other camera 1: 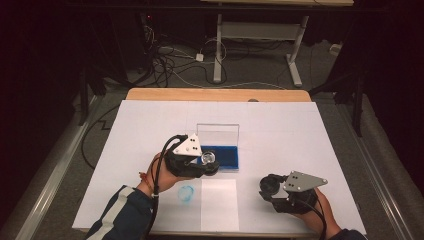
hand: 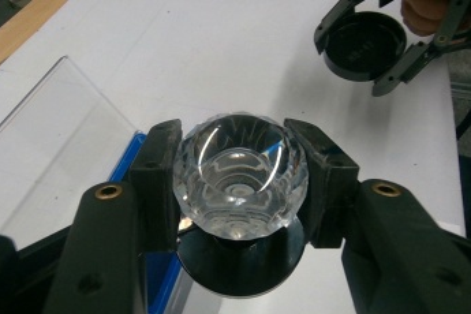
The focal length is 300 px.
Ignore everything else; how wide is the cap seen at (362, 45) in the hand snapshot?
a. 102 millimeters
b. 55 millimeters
b.
